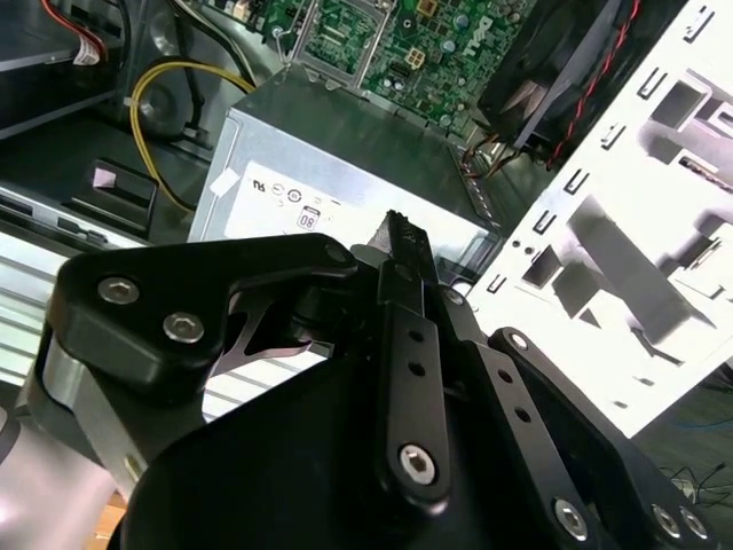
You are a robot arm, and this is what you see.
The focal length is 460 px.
the surface at (481, 406) vs the surface at (270, 197) nearer = surface at (481, 406)
the surface at (641, 320) depth (from camera) (centimeters) = 29.4
the surface at (70, 243) depth (centimeters) = 22.3
viewer distance to the surface at (505, 423) (centimeters) = 8.0
far object the surface at (660, 133) vs the surface at (517, 75) = surface at (660, 133)
point-to-point distance the surface at (505, 423)–the surface at (70, 243) (centimeters) = 22.7
